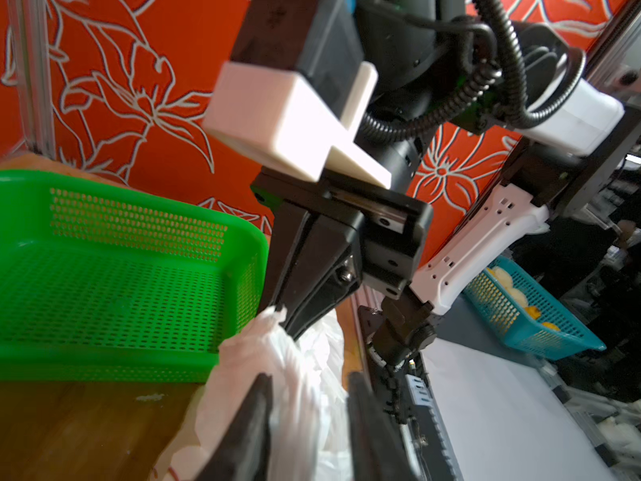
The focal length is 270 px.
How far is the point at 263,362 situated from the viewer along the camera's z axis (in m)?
0.10

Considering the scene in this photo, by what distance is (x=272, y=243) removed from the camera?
0.15 meters

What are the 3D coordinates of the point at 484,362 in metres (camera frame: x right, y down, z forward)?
(0.365, 0.256, 0.626)

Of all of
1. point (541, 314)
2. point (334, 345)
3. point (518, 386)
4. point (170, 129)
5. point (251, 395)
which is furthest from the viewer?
point (541, 314)

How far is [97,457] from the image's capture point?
25.1 centimetres

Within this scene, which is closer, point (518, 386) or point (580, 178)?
point (580, 178)

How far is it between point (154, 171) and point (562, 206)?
2.495 feet

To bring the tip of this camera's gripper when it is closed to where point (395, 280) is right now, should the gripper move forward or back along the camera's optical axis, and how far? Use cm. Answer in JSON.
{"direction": "forward", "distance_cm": 6.6}

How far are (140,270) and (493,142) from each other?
30.30 inches

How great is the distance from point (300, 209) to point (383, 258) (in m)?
0.05

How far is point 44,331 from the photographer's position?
302 mm

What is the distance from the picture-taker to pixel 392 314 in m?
0.47

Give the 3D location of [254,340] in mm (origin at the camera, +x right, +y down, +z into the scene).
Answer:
(-26, 36, 104)

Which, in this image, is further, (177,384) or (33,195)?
(33,195)

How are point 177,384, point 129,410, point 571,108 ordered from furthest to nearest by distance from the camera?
1. point 177,384
2. point 129,410
3. point 571,108

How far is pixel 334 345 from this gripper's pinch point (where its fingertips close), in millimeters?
63

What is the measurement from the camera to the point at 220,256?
483 mm

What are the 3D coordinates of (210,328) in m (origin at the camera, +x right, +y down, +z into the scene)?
(-0.165, 0.122, 0.398)

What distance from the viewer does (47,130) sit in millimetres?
544

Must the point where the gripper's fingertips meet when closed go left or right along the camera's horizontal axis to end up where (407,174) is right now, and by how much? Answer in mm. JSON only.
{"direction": "right", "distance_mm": 56}

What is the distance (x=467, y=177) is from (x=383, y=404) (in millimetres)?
533

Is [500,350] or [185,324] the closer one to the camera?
[185,324]

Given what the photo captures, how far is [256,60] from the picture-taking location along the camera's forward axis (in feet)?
0.28

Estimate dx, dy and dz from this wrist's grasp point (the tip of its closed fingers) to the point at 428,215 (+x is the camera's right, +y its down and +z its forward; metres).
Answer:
(0.060, -0.060, 0.047)

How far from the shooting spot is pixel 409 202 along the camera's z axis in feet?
0.46

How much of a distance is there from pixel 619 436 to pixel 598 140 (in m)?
0.70

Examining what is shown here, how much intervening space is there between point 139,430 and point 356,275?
29.6 centimetres
